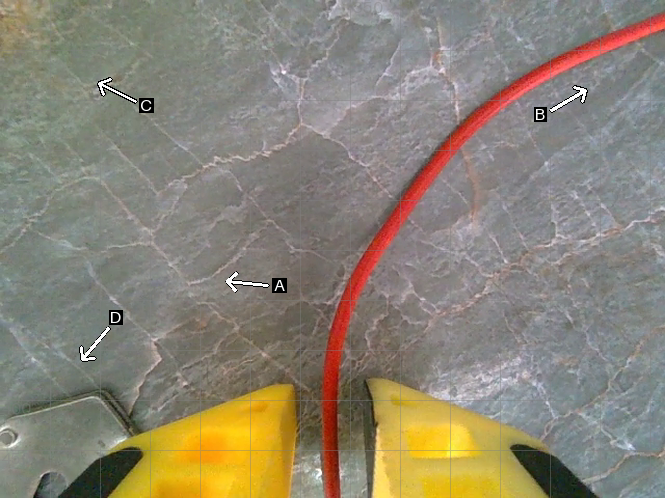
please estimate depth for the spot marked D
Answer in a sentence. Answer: Along the camera's viewing axis, the spot marked D is 0.088 m out.
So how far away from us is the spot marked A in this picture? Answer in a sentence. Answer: The camera sees the spot marked A at a depth of 0.089 m.
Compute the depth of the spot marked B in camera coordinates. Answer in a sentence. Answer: The picture puts the spot marked B at a depth of 0.090 m.
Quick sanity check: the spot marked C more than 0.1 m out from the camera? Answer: no
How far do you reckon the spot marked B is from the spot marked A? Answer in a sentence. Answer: The spot marked B and the spot marked A are 0.090 m apart.
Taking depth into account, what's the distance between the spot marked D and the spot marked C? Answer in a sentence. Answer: The spot marked C lies at a distance from the spot marked D of about 0.058 m.
